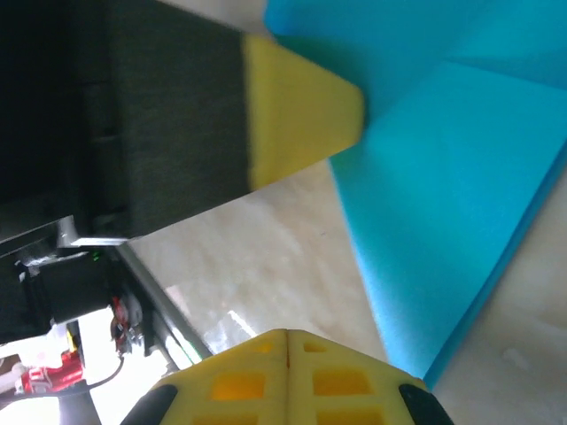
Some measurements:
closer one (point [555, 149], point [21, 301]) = Point [555, 149]
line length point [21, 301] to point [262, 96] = 32.5 cm
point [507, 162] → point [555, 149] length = 0.9 cm
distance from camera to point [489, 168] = 8.1 cm
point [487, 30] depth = 7.5 cm
